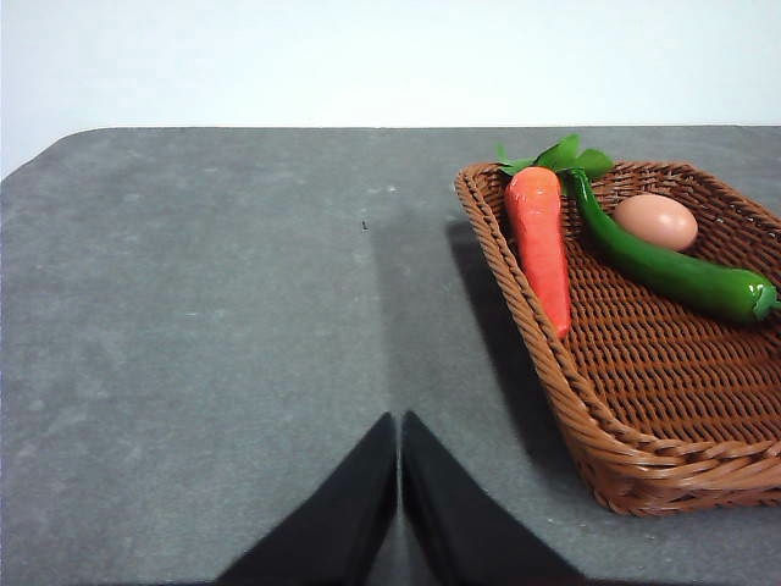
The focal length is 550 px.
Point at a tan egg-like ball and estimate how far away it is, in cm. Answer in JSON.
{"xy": [655, 221], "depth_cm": 39.4}
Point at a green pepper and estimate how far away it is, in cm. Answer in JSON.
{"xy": [665, 269], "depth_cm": 35.6}
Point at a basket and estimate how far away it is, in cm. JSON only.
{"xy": [537, 330], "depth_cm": 25.2}
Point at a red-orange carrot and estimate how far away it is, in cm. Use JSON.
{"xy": [539, 244], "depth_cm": 34.9}
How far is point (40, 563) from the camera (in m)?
0.222
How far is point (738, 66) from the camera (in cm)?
72.3
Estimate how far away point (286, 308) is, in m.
0.375
